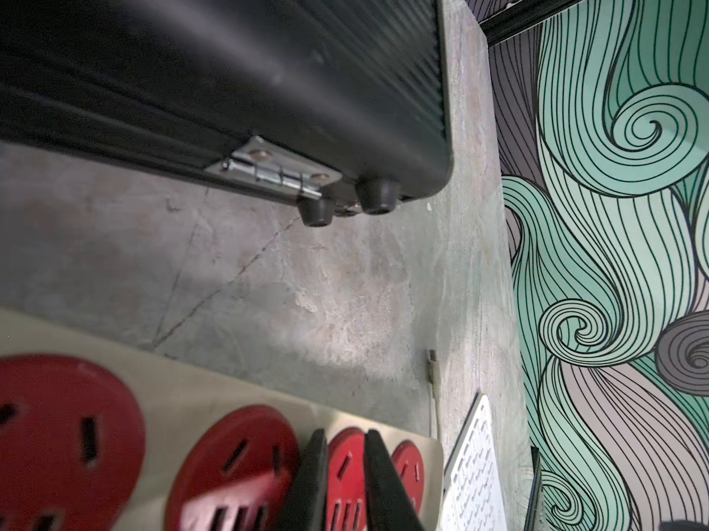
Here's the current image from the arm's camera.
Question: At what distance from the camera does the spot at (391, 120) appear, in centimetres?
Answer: 8.4 centimetres

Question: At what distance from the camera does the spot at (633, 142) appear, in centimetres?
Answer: 46.3 centimetres

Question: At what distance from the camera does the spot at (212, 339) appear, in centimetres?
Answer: 10.1 centimetres

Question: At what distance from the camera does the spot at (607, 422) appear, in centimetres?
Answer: 53.5 centimetres

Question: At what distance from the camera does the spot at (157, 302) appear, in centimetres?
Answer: 8.8 centimetres

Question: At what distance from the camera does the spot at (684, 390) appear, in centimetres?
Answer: 47.3 centimetres

